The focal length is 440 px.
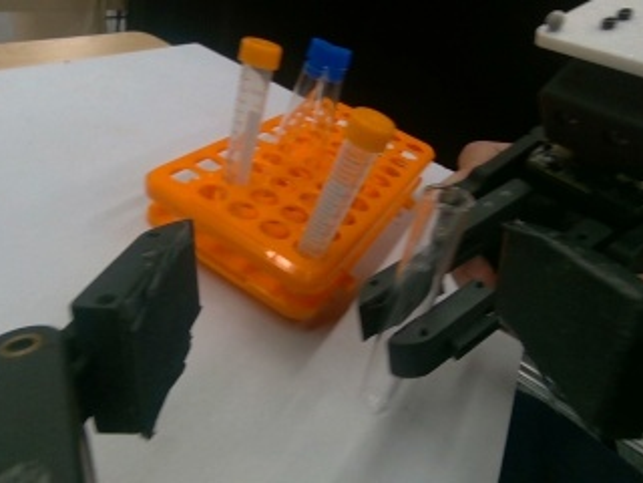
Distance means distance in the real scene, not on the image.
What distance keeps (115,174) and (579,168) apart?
0.967 feet

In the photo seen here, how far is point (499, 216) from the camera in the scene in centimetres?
18.6

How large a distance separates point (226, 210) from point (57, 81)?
281mm

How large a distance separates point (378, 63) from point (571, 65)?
967 millimetres

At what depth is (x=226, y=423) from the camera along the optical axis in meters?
0.20

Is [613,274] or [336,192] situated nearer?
[613,274]

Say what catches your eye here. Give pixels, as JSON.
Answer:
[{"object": "test tube", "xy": [424, 258]}]

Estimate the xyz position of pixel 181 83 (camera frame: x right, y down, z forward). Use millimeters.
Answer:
(-154, -173, 472)

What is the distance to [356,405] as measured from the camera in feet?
0.76

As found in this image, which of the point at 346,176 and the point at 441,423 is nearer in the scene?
the point at 346,176

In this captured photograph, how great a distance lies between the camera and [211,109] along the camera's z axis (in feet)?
1.46

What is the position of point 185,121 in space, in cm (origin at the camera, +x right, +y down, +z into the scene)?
(-13.0, -11.4, 41.1)

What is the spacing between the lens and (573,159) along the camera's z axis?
0.18 m

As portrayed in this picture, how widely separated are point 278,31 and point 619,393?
128.6 cm

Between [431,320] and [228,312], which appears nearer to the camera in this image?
[431,320]

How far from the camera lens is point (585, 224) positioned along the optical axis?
6.56 inches

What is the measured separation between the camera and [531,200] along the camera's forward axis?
18.7 cm

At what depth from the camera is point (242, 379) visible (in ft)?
0.73
